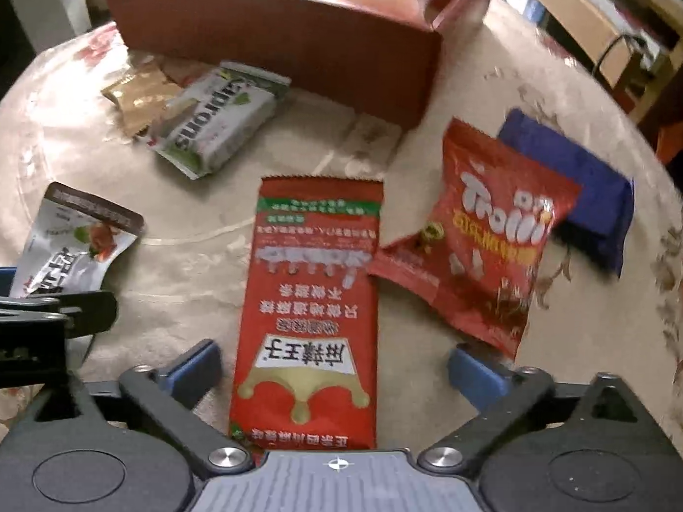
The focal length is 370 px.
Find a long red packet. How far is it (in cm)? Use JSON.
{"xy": [309, 306], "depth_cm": 14.9}
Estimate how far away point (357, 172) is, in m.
0.188
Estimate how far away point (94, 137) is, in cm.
20.3
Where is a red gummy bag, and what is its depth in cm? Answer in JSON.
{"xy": [486, 237], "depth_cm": 15.3}
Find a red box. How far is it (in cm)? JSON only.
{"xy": [290, 41], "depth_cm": 18.1}
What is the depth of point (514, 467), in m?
0.050
